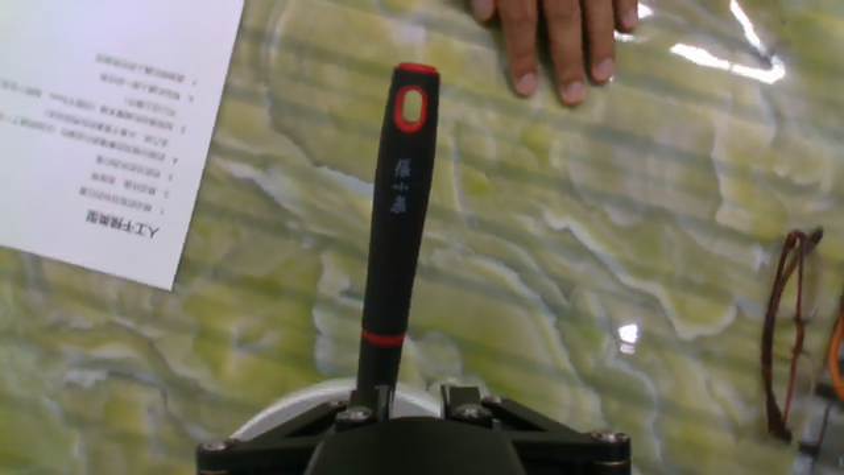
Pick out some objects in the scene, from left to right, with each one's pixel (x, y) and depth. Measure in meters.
1. white paper sheet: [108, 108]; 0.403 m
2. brown eyeglasses: [797, 246]; 0.396 m

